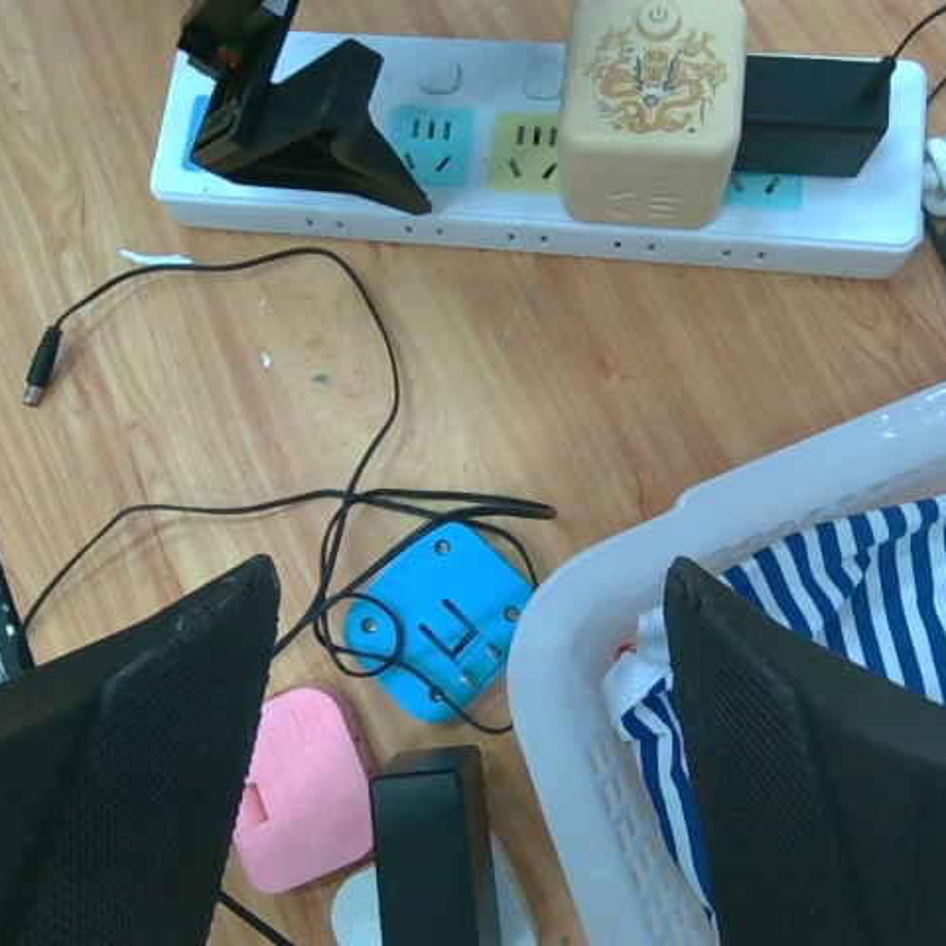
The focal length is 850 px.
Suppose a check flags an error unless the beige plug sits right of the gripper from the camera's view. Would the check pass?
Yes.
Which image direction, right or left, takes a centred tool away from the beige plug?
Left.
